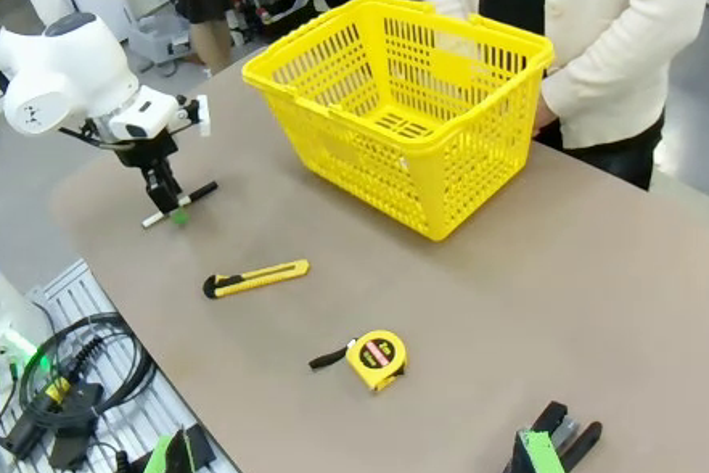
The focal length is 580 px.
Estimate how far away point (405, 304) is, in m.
0.67
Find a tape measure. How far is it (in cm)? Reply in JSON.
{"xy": [375, 354], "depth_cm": 61.7}
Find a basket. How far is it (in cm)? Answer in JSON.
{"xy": [404, 103], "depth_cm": 91.0}
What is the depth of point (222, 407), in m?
0.64
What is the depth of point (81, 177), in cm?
104.8
